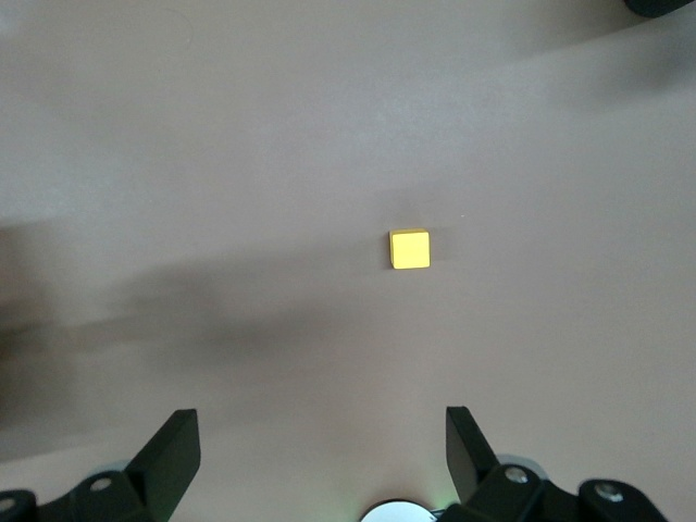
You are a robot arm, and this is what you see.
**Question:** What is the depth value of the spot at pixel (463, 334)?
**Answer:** approx. 65.7cm

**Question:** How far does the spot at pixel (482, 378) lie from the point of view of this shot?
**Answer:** approx. 67.2cm

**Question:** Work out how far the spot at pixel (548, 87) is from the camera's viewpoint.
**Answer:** approx. 58.3cm

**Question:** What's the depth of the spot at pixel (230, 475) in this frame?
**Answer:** approx. 71.3cm

